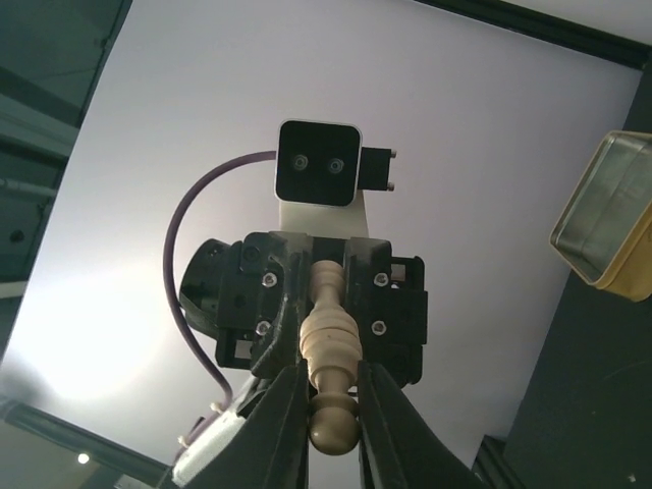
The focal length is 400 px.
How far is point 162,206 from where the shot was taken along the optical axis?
2.582 feet

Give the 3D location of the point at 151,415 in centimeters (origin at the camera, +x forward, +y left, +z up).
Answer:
(78.6, 33.9, -33.7)

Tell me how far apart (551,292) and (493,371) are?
0.175 metres

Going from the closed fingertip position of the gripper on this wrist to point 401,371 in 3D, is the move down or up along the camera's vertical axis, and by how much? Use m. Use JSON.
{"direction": "down", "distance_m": 0.023}

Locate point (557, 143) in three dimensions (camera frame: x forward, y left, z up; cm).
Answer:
(71.2, -42.5, 18.5)

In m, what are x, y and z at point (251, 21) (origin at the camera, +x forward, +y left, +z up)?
(0.772, 0.138, 0.437)

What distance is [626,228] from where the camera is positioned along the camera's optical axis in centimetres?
53.4

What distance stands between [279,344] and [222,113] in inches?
28.29

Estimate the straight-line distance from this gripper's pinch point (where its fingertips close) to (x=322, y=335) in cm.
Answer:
1.2

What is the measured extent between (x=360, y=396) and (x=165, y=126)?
0.821 m

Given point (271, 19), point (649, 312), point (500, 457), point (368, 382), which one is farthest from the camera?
point (271, 19)

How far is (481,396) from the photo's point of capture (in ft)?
2.353

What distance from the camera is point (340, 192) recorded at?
0.656 feet

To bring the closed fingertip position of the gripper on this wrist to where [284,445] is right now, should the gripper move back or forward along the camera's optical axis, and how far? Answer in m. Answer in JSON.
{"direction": "back", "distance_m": 0.037}

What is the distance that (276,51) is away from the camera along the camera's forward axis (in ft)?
2.511

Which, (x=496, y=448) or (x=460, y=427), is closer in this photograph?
(x=496, y=448)

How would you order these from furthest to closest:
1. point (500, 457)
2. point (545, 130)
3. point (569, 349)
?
point (545, 130), point (500, 457), point (569, 349)

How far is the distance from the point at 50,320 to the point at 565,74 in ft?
3.645

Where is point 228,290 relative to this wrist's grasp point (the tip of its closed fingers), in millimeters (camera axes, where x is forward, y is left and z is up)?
(98, 48, 11)

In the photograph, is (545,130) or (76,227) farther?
(76,227)

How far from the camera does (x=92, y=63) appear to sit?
2486mm

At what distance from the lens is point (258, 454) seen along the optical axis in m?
0.055

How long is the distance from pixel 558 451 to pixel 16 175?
281.2 centimetres

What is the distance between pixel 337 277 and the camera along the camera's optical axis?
124mm

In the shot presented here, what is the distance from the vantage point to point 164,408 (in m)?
0.783

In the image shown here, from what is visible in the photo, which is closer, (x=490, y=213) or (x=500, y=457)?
(x=500, y=457)

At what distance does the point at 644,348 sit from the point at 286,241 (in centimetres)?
47.2
